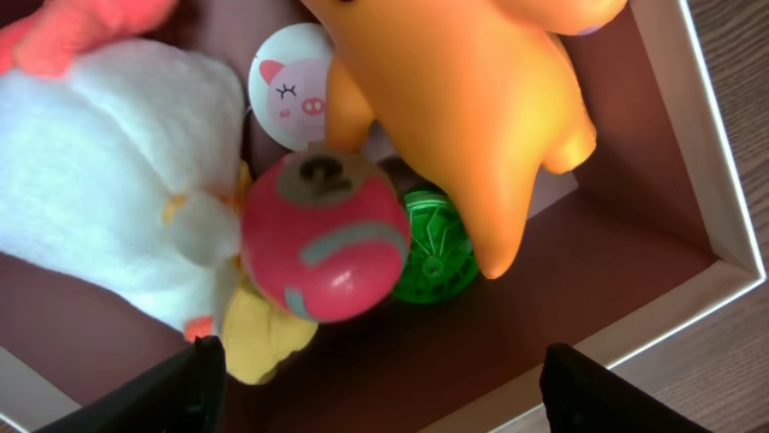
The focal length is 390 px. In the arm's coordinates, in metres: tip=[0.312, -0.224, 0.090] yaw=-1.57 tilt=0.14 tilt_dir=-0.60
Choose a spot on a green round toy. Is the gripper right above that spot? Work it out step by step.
Green round toy: pixel (441, 266)
Spot straight below the gripper: (376, 298)
Offset right in the image: about 0.031 m
Offset up in the image: about -0.013 m (measured in the arm's xy plane; from this camera angle, the point appears above the landing spot)
Image right, in the arm's axes = (cos(yaw), sin(yaw)) = (cos(-1.57), sin(-1.57)) = (0.001, -1.000)
Image up, in the arm's axes = (-sin(yaw), cos(yaw)) = (1.000, 0.001)
Move = offset right * image right + offset up * image up = 0.031 * (0.001, -1.000) + (-0.013) * (1.000, 0.001) = (-0.013, -0.031) m
Goal = tip + move = (0.312, -0.224) + (-0.013, -0.031) = (0.299, -0.255) m
Length of the move = sqrt((-0.013)^2 + (-0.031)^2) = 0.034 m
Lined up (within 0.02 m)? 0.034 >= 0.02, so no
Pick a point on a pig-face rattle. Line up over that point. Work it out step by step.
Pig-face rattle: pixel (327, 239)
Spot straight below the gripper: (376, 298)
Offset right in the image: about -0.015 m
Offset up in the image: about 0.019 m
Image right, in the arm's axes = (cos(yaw), sin(yaw)) = (cos(-1.57), sin(-1.57)) = (0.001, -1.000)
Image up, in the arm's axes = (-sin(yaw), cos(yaw)) = (1.000, 0.001)
Move = offset right * image right + offset up * image up = -0.015 * (0.001, -1.000) + 0.019 * (1.000, 0.001) = (0.019, 0.015) m
Goal = tip + move = (0.312, -0.224) + (0.019, 0.015) = (0.331, -0.209) m
Length of the move = sqrt(0.019^2 + 0.015^2) = 0.024 m
Lined up before moving (within 0.02 m)? 0.024 >= 0.02, so no
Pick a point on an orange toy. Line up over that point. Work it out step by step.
Orange toy: pixel (449, 70)
Spot straight below the gripper: (376, 298)
Offset right in the image: about 0.020 m
Offset up in the image: about 0.066 m
Image right, in the arm's axes = (cos(yaw), sin(yaw)) = (cos(-1.57), sin(-1.57)) = (0.001, -1.000)
Image up, in the arm's axes = (-sin(yaw), cos(yaw)) = (1.000, 0.001)
Move = offset right * image right + offset up * image up = 0.020 * (0.001, -1.000) + 0.066 * (1.000, 0.001) = (0.066, -0.020) m
Goal = tip + move = (0.312, -0.224) + (0.066, -0.020) = (0.378, -0.244) m
Length of the move = sqrt(0.066^2 + (-0.020)^2) = 0.069 m
Lined up before moving (within 0.02 m)? 0.069 >= 0.02, so no
